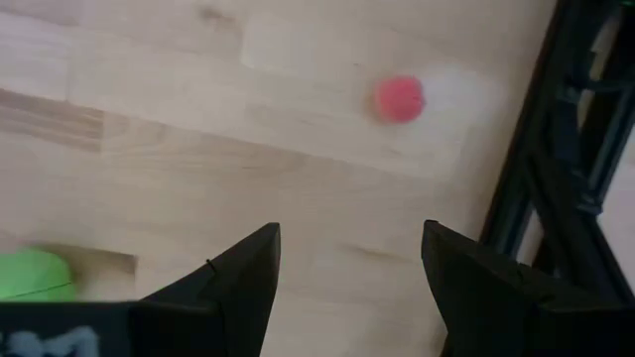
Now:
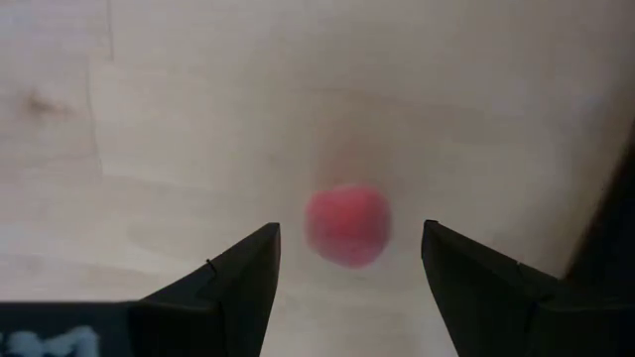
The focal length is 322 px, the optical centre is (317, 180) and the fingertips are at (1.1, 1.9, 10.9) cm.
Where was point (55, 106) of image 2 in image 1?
[222, 15]
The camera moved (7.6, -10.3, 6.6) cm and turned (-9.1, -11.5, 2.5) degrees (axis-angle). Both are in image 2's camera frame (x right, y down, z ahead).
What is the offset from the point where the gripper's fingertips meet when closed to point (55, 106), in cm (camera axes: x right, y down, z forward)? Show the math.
Same point in image 1: (222, 15)
Lens distortion: small
Without the rotation = (222, 15) rotated by (9.1, 11.5, -2.5) degrees = (275, -44)
Shift in x = 275 - 55 = 220 px
Pixels from centre = 275 - 317 = -42 px
Depth = (focal length * move right - pixels from centre * move ahead) / shift = (322 * 7.6 - (-42) * 6.6) / 220 = (2447.2 - (-277.2)) / 220 = 2724.4 / 220 = 12.4 cm
Right of the camera ≈ -10.3 cm
Down from the camera ≈ -2.9 cm
From the fingertips = (right, down, depth) - fingertips = (-10.3, -2.9, 12.4) - (1.1, 1.9, 10.9) = (-11.4, -4.8, 1.5) cm
Is that point where the fingertips would close? no
